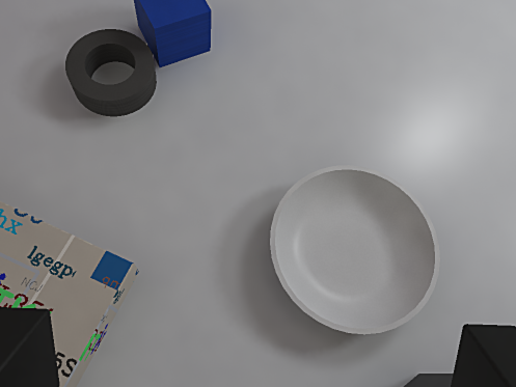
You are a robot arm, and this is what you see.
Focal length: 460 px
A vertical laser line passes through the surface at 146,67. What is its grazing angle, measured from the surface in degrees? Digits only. 89
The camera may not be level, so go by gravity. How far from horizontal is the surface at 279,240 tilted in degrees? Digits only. 50
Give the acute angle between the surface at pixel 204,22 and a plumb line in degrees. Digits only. 0
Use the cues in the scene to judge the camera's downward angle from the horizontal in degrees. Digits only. 67
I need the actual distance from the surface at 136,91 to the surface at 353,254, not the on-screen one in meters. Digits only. 0.171
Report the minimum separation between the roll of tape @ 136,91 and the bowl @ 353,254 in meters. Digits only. 0.114
